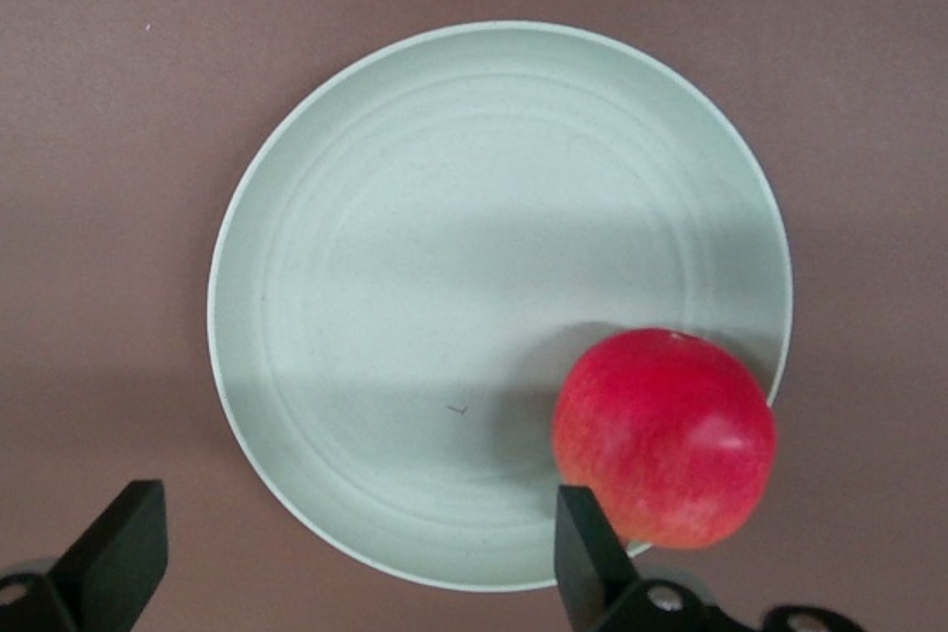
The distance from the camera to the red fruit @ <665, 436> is 22 cm.
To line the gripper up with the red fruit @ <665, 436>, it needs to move 10 cm right.
